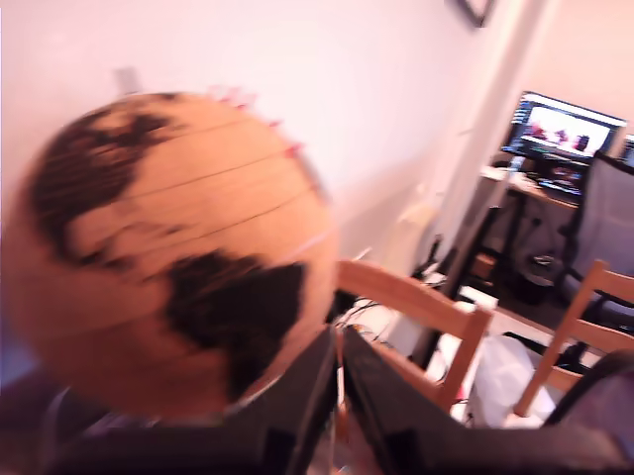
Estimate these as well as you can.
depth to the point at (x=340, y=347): 11.7 cm
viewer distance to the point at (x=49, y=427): 41.2 cm
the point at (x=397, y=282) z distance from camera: 77.4 cm
